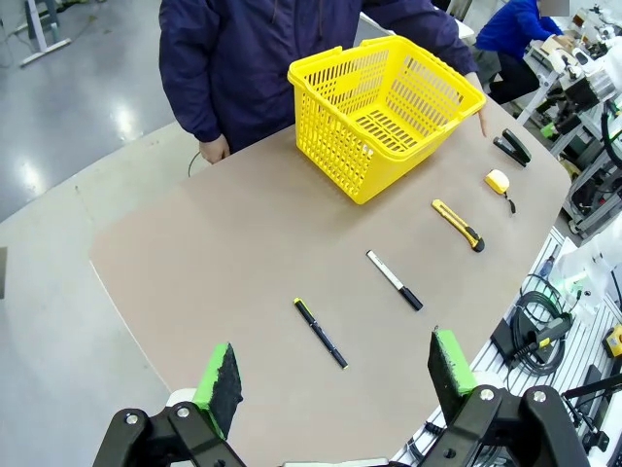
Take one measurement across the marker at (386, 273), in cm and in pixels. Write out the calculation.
True span: about 13.5 cm
Edges: (367, 252), (420, 308)
Apparent span = sqrt((420 - 367)^2 + (308 - 252)^2) = 77 px
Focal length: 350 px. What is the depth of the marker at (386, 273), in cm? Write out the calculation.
Depth = focal length * true span / apparent span = 350 * 13.5 / 77 = 61.4 cm
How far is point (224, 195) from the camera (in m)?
0.626
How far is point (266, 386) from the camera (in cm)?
47.9
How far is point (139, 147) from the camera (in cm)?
175.0
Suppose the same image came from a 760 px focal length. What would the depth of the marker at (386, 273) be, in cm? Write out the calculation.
Depth = focal length * true span / apparent span = 760 * 13.5 / 77 = 133.2 cm
